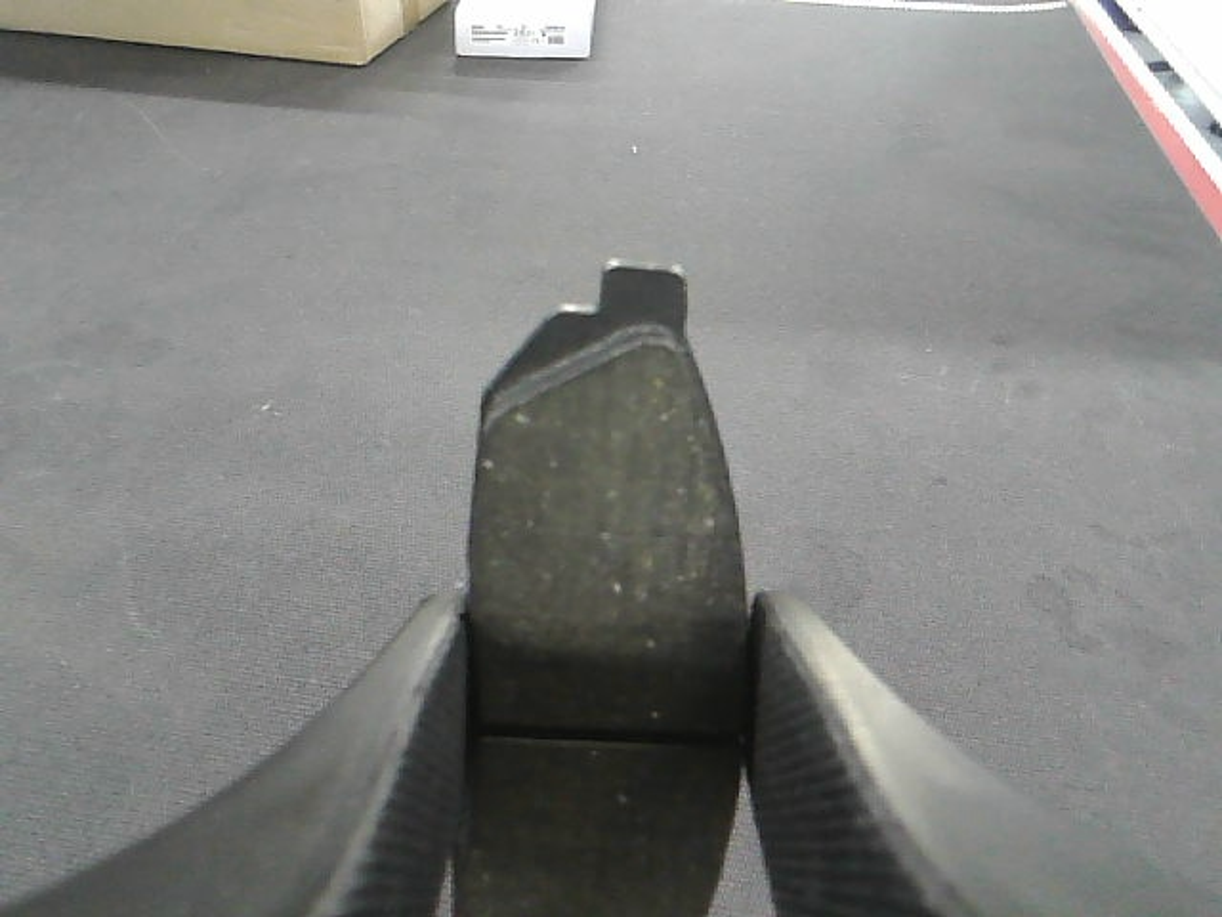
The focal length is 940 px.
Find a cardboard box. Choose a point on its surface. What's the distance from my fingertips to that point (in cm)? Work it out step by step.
Where the fingertips would meet: pixel (611, 663), depth ≈ 12.0 cm
Cardboard box: pixel (489, 27), depth ≈ 95.8 cm
Ahead = object depth - fingertip depth = 95.8 - 12.0 = 83.8 cm
Right of the fingertips ≈ -12.2 cm
Down from the fingertips ≈ -43.5 cm
Distance = sqrt(ahead^2 + right^2 + down^2) = sqrt(83.8^2 + (-12.2)^2 + (-43.5)^2) = 95.2 cm
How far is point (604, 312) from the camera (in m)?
0.120
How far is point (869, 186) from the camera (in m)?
0.760
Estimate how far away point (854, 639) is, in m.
0.414
